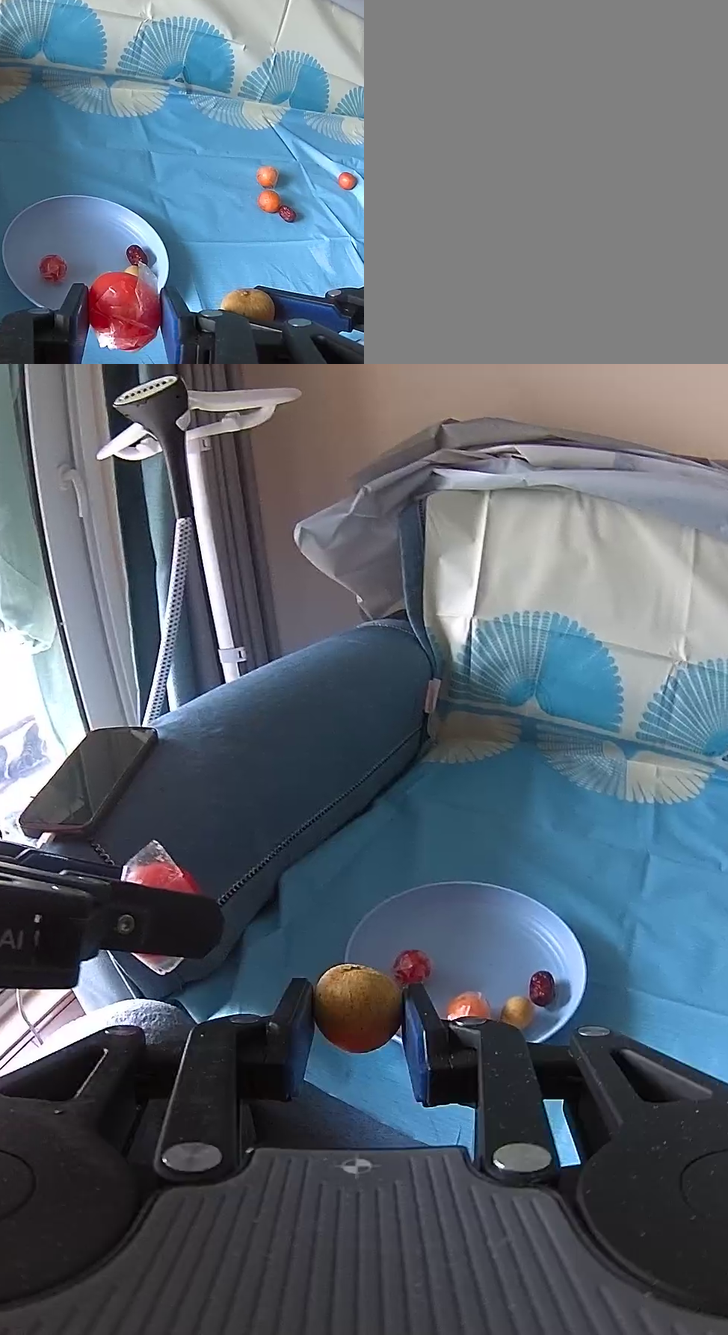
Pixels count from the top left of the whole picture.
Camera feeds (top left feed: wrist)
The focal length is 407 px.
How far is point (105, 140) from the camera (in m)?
0.697
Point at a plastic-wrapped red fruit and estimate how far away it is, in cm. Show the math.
Location: (125, 311)
Opposite edges: (124, 272), (124, 350)
Span in the image = 350 - 272 = 78 px
True span ≈ 2.8 cm
Depth = focal length · true span / span in the image = 407 · 2.8 / 78 = 14.6 cm
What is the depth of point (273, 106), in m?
0.914
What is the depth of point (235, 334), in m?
0.090
